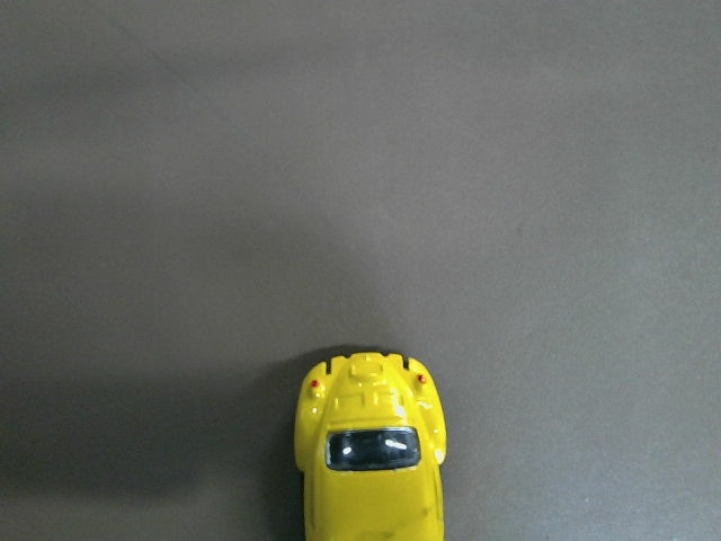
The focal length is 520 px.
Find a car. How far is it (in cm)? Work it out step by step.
Pixel: (368, 414)
Edges: (294, 446), (445, 446)
Size in the image = 445 - 294 = 151 px
True size: about 4.6 cm
Depth = focal length * true size / size in the image = 520 * 4.6 / 151 = 15.8 cm
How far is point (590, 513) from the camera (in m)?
0.184
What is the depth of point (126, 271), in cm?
17.2
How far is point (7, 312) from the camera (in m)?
0.172
